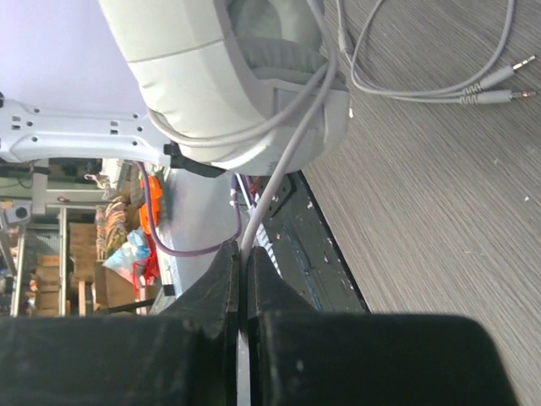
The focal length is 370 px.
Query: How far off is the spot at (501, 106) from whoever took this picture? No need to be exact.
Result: 0.28 m.
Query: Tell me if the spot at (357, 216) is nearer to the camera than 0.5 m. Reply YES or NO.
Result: YES.
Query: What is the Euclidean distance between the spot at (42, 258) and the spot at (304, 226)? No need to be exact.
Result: 3.85 m.
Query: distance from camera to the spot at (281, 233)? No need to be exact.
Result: 0.50 m.
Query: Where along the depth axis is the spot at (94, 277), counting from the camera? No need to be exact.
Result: 3.31 m.
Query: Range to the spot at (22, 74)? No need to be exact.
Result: 0.64 m.
